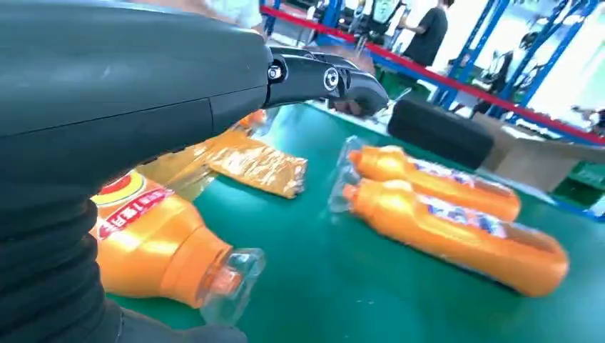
> Find the distance between the spot at (344, 25) and the camera. Answer in cm. Roughly is fine. Format: JSON
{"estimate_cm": 203}
> Let me know whether the spot at (257, 191) is farther from the camera than 20 centimetres. Format: JSON
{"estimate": true}
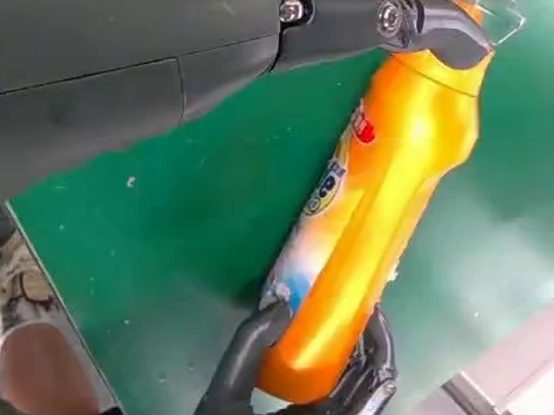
> Find the distance between the spot at (492, 389) and the camera. Answer in cm. Roughly is fine. Format: JSON
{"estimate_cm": 130}
> Let me know whether the spot at (260, 181) is farther from the camera than 23 centimetres. Format: JSON
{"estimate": true}
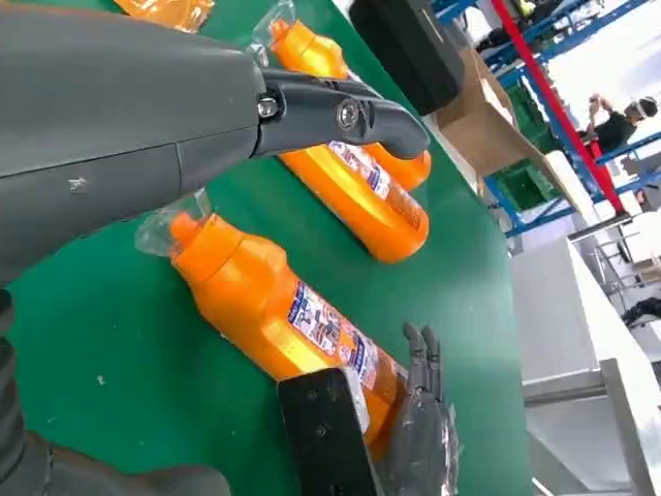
> Find the distance between the spot at (230, 237) and the camera. Answer in cm. Roughly is fine. Format: JSON
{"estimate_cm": 31}
> Let me know whether the spot at (108, 421) is farther from the camera than 40 centimetres. Format: JSON
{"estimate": false}
